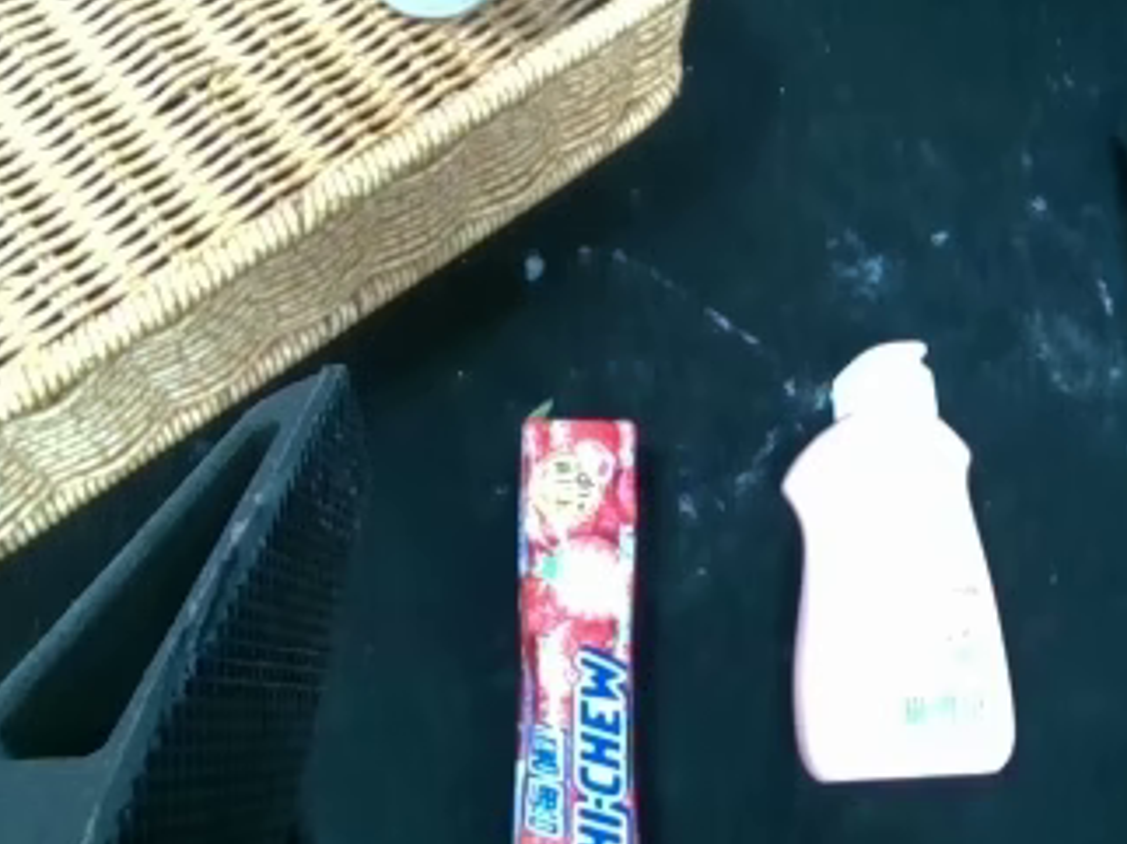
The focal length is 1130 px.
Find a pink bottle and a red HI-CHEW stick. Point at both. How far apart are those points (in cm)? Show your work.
Pink bottle: at (897, 625), depth ≈ 28.2 cm
Red HI-CHEW stick: at (579, 674), depth ≈ 27.7 cm
Gap across the image ≈ 8.0 cm
Depth gap = 28.2 - 27.7 = 0.5 cm
Total distance = √(gap across the image² + depth gap²) = √(8.0² + 0.5²) = 8.0 cm
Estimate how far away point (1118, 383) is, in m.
0.34
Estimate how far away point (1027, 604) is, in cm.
31.9
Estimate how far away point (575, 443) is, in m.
0.30
